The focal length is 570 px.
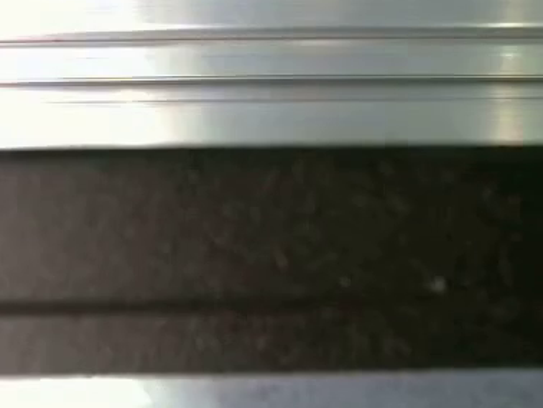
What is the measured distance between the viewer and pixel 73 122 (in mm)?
209

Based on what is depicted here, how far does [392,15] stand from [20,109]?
139mm

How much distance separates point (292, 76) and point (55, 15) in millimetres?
90

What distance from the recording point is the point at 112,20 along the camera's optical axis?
21.1cm

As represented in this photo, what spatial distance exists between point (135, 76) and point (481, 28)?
0.408 feet

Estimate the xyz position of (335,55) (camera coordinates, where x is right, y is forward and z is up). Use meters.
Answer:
(0.023, 0.205, 0.053)

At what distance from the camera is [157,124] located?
0.206 metres

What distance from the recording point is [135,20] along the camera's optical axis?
211 mm

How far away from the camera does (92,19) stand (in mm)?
212

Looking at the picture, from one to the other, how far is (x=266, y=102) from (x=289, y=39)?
25 millimetres

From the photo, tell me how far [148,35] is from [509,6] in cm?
13.0

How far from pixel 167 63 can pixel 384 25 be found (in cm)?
7.9

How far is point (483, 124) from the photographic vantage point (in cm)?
19.8

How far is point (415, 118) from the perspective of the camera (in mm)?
200

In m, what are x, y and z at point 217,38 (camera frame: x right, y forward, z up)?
(-0.019, 0.209, 0.060)

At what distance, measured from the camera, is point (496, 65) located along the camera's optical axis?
0.198m

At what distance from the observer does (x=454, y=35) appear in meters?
0.202

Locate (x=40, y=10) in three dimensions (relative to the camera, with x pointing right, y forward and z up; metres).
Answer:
(-0.084, 0.213, 0.071)
